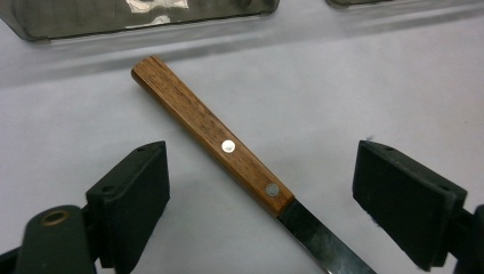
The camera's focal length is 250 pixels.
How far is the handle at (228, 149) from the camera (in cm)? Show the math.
Actual size ~ 9.6 cm
Edge pixels: (141, 62), (284, 206)
Apparent size = sqrt((284 - 141)**2 + (206 - 62)**2) = 203 px
Depth = focal length * actual size / apparent size = 250 * 9.6 / 203 = 11.8 cm
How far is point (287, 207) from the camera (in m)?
0.110
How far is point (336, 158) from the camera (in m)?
0.129
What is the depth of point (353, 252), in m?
0.107
